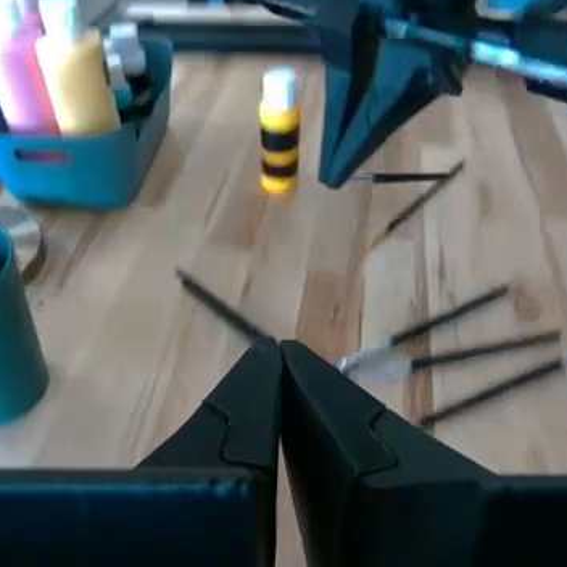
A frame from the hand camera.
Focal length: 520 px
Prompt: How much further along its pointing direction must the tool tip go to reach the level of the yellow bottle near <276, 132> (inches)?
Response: 13.8 inches

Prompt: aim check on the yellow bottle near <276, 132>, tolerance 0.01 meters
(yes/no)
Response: no

